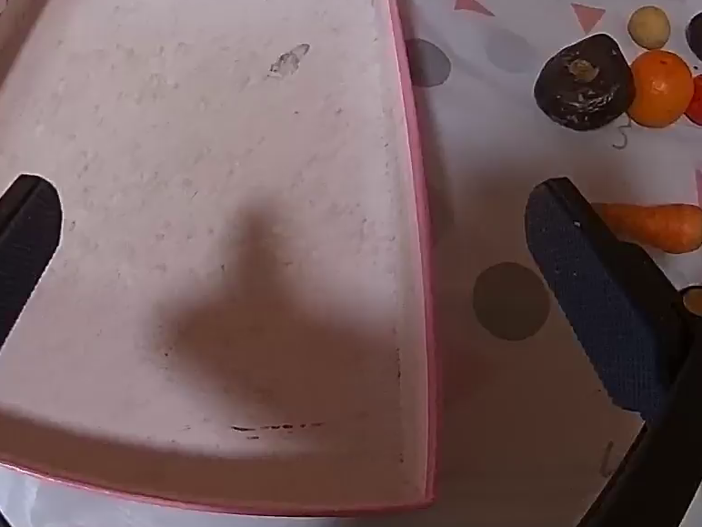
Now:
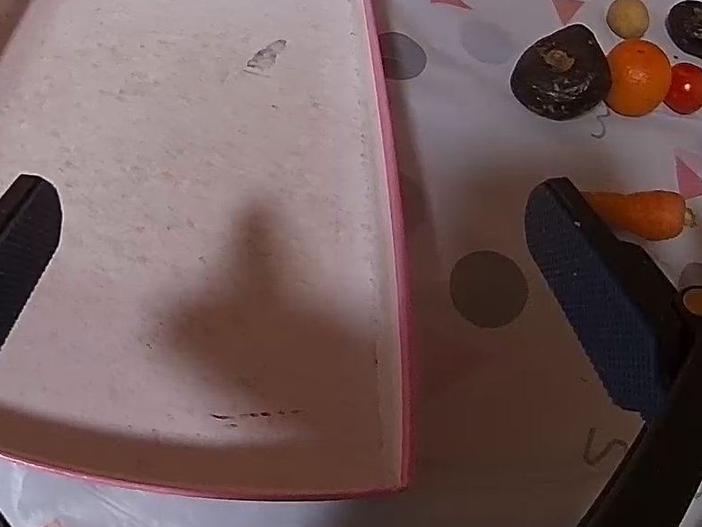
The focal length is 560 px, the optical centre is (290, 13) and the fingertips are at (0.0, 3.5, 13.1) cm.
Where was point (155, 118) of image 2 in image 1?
[173, 123]
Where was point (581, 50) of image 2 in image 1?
[605, 60]
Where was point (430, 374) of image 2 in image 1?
[449, 386]
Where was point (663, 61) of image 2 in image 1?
[684, 72]
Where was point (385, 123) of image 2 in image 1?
[412, 132]
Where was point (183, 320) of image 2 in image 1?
[198, 329]
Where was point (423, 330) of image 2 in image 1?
[445, 343]
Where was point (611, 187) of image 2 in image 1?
[630, 198]
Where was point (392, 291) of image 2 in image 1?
[417, 304]
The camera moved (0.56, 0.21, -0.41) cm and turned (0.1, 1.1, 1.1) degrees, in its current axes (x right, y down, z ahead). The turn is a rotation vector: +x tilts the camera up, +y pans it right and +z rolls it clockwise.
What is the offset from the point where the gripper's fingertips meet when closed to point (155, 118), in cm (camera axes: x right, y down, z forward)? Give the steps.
Same point in image 1: (173, 123)
Lens distortion: too large to triangulate
Depth ≈ 22.2 cm
Right of the camera ≈ -5.6 cm
Down from the camera ≈ 4.3 cm
From the fingertips = (right, down, depth) - fingertips = (-5.6, 4.3, 22.2) - (0.0, 3.5, 13.1) = (-5.6, 0.8, 9.1) cm
Between the fingers? no
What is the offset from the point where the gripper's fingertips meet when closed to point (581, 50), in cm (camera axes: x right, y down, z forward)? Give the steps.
Same point in image 1: (605, 60)
Lens distortion: too large to triangulate
Depth ≈ 23.5 cm
Right of the camera ≈ 13.5 cm
Down from the camera ≈ 1.7 cm
From the fingertips = (right, down, depth) - fingertips = (13.5, 1.7, 23.5) - (0.0, 3.5, 13.1) = (13.5, -1.8, 10.4) cm
Between the fingers? no
